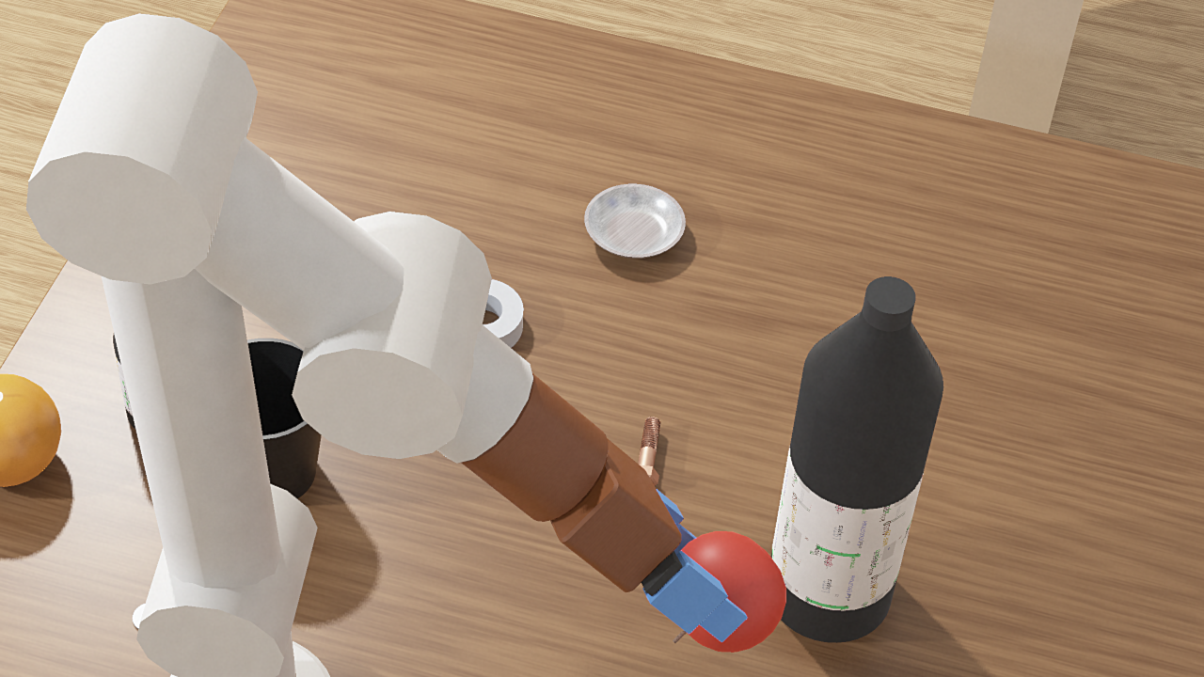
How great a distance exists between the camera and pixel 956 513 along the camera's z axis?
5.325 feet

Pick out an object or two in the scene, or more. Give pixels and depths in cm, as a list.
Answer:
- bowl (634, 221): 179.4 cm
- bottle (856, 466): 139.7 cm

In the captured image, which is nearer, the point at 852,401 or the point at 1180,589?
the point at 852,401

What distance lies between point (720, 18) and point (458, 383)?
217.0cm

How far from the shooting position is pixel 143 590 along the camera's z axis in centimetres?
155.0

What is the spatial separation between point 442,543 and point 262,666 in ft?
0.918

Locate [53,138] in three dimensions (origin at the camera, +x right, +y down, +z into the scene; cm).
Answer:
(-25.4, -9.2, 103.8)

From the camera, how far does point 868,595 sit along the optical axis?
1509 mm

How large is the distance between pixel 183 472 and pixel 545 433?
0.650 ft

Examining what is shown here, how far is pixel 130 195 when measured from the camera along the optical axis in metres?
1.029

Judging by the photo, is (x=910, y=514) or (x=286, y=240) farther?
(x=910, y=514)

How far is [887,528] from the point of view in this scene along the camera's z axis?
145.3 centimetres

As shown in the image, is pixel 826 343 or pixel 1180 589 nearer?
pixel 826 343

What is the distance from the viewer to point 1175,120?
313.6cm

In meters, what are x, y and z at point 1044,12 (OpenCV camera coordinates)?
(0.521, -0.384, 2.641)

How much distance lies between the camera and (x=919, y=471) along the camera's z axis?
56.25 inches

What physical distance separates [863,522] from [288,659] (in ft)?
1.230

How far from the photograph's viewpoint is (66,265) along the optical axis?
5.720ft
